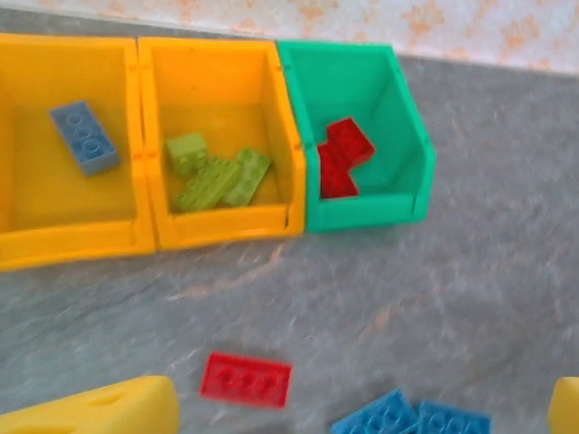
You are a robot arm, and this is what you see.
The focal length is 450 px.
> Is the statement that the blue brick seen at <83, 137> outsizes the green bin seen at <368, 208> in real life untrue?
yes
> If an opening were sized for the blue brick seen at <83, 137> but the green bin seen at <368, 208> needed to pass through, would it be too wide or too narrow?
too narrow
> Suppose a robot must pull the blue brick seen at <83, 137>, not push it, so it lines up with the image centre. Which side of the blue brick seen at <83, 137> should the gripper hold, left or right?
right
